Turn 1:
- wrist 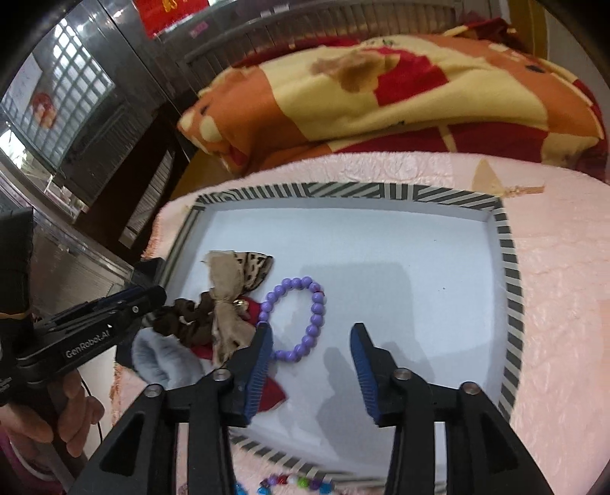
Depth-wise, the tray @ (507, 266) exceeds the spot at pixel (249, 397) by 63 mm.
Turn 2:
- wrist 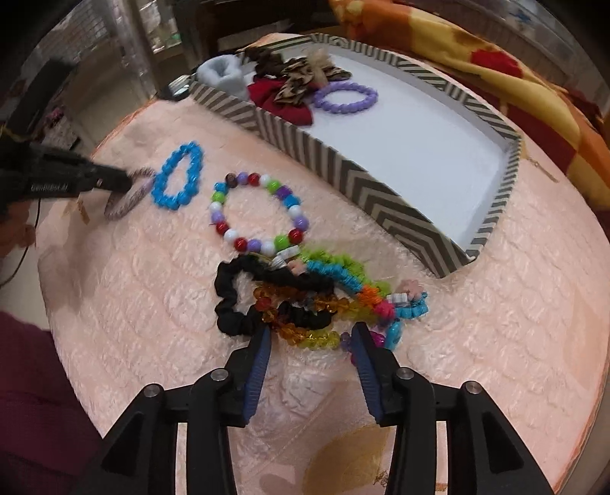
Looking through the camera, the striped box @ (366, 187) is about 126 mm away.
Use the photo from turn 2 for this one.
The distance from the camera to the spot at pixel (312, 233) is 147 mm.
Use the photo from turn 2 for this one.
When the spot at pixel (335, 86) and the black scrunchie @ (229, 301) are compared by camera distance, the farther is the spot at pixel (335, 86).
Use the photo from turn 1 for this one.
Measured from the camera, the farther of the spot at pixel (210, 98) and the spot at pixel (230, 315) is the spot at pixel (210, 98).
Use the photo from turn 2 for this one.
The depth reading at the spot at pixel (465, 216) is 150 mm.
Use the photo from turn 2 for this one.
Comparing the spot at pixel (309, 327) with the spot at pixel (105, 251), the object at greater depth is the spot at pixel (105, 251).
